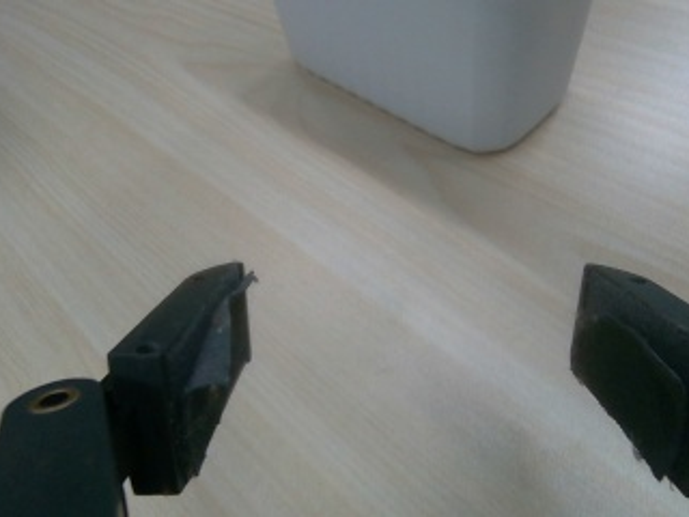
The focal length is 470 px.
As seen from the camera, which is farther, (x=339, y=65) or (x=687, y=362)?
(x=339, y=65)

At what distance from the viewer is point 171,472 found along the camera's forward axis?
70mm

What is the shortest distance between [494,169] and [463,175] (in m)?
0.013

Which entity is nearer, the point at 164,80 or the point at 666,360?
the point at 666,360

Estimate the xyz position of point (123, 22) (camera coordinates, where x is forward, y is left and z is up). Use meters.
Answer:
(0.322, 0.149, 0.160)

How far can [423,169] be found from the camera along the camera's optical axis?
0.674ft

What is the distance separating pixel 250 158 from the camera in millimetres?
228

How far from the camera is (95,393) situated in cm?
6.6

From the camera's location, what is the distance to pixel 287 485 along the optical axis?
0.146 meters

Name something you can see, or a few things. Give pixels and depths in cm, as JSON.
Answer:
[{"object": "bin", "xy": [440, 65], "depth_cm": 17.5}]

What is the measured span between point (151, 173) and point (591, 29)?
0.238 metres

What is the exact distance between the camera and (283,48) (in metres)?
0.275

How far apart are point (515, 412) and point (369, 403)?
4.7 centimetres

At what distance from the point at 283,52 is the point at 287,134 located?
0.232 ft

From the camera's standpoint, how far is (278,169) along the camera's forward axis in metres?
0.221

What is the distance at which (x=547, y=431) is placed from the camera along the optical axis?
0.139 meters

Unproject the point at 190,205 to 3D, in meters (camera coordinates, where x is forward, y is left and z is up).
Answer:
(0.219, 0.071, 0.024)

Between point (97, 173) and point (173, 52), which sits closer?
point (97, 173)
